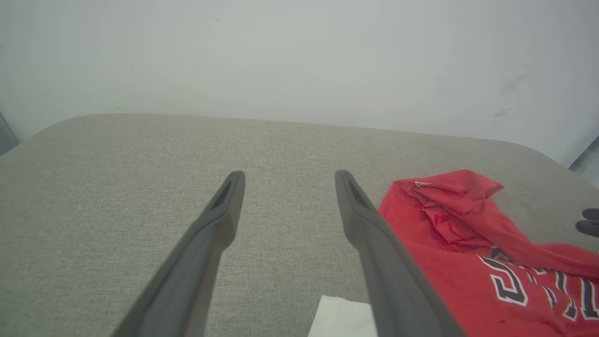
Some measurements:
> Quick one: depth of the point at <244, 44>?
~53.2 centimeters
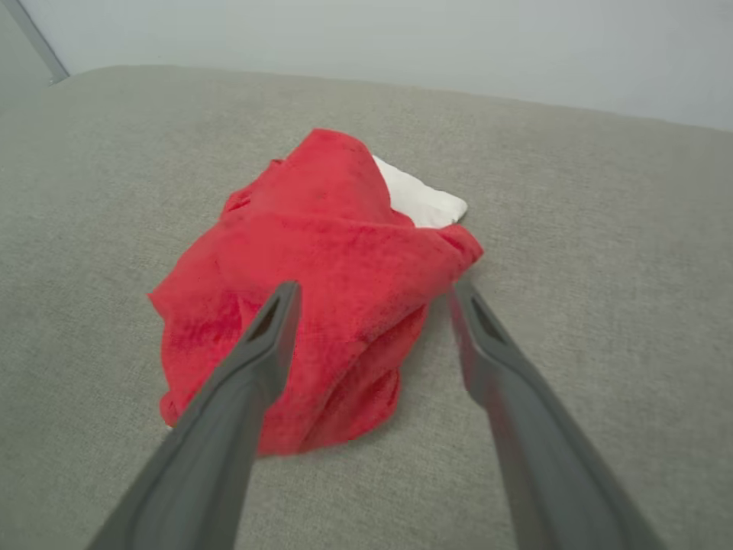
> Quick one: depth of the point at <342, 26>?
~55.4 centimeters
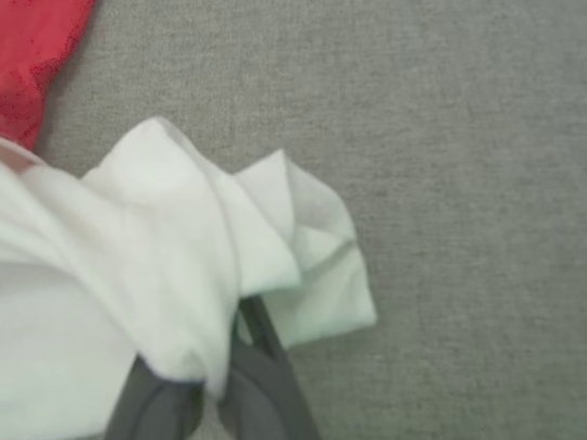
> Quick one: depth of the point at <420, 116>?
~17.8 centimeters
